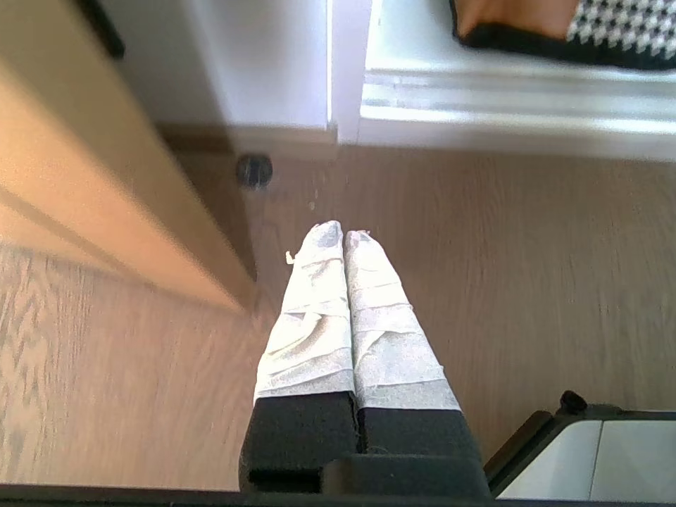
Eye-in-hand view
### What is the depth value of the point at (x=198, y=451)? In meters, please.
approximately 0.643 m

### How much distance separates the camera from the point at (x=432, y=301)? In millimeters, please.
approximately 714 mm

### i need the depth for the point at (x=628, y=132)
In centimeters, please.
approximately 73.5 cm

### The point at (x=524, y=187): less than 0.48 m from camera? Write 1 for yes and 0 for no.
0

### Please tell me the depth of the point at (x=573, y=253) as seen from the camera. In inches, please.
approximately 29.2 in

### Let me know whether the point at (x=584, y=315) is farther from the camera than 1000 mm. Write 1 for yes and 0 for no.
0

